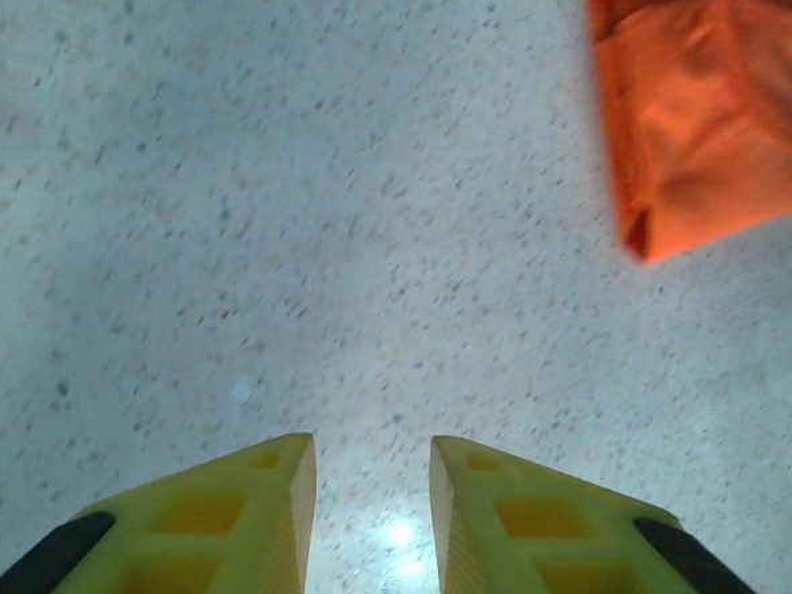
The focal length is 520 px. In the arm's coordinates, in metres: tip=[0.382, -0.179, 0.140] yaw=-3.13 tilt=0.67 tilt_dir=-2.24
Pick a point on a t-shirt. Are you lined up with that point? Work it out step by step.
T-shirt: at (692, 102)
Where the gripper would land if lowered vertically: (231, 368)
Offset right in the picture ≈ 0.233 m
Offset up in the picture ≈ 0.131 m
Picture right, in the arm's axes = (cos(yaw), sin(yaw)) = (cos(-3.13), sin(-3.13)) = (-1.000, -0.012)
Picture up, in the arm's axes = (-sin(yaw), cos(yaw)) = (0.012, -1.000)
Move = offset right · picture right + offset up · picture up = 0.233 · (-1.000, -0.012) + 0.131 · (0.012, -1.000) = (-0.231, -0.134) m
New position = tip + move = (0.382, -0.179) + (-0.231, -0.134) = (0.151, -0.313) m
Length of the move = √((-0.231)² + (-0.134)²) = 0.267 m
Lined up (within 0.02 m)? 0.267 ≥ 0.02, so no
